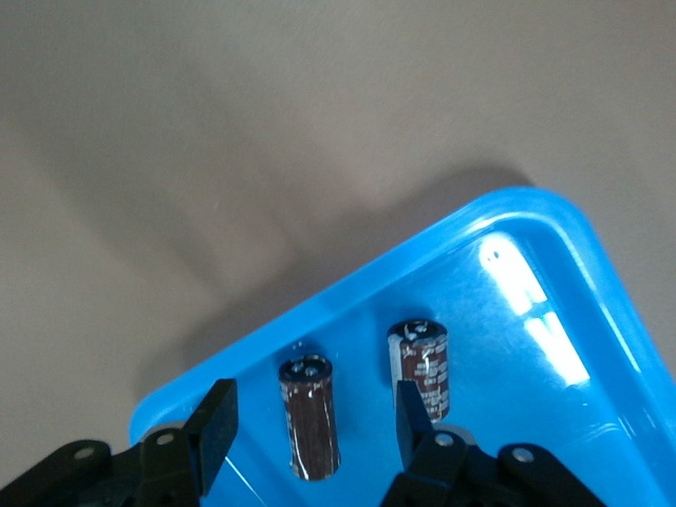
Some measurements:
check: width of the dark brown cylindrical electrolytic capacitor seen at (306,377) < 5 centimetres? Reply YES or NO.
YES
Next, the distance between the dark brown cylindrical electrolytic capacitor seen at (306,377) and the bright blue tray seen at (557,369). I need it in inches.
5.3
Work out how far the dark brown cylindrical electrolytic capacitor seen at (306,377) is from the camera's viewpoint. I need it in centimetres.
20.8
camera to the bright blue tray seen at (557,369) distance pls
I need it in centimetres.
22.1
